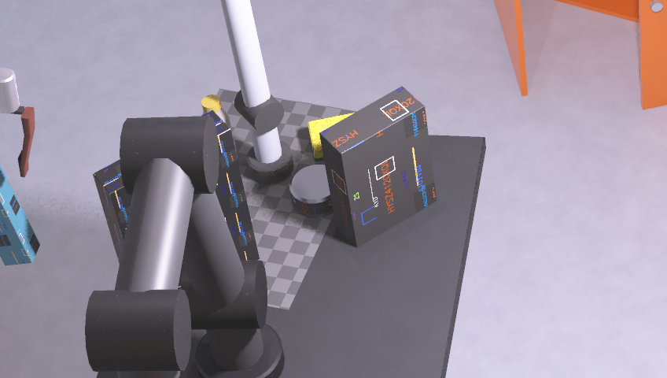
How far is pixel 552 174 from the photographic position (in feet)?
14.859

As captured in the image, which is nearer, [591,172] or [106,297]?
[106,297]

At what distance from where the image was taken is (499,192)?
451.1cm

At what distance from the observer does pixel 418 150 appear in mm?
3165

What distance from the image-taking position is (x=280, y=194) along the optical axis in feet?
10.879

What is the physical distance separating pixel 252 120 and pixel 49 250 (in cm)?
143.8

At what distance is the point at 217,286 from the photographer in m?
2.868

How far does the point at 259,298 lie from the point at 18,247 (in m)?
0.389

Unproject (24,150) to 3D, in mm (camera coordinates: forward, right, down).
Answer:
(2955, -440, -54)

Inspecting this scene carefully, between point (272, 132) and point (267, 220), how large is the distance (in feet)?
0.458

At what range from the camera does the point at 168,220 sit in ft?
8.362

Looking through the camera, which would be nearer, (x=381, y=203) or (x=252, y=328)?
(x=252, y=328)

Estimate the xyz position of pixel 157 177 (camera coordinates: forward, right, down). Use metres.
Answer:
(2.581, -0.219, -0.014)

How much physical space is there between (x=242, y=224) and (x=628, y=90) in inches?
68.69

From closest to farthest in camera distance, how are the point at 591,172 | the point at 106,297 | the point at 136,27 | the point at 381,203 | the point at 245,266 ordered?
the point at 106,297
the point at 245,266
the point at 381,203
the point at 591,172
the point at 136,27

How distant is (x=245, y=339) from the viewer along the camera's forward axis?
2990 millimetres

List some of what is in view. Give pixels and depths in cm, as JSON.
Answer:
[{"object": "can", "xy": [311, 190], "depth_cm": 326.4}]

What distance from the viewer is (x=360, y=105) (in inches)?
187.22
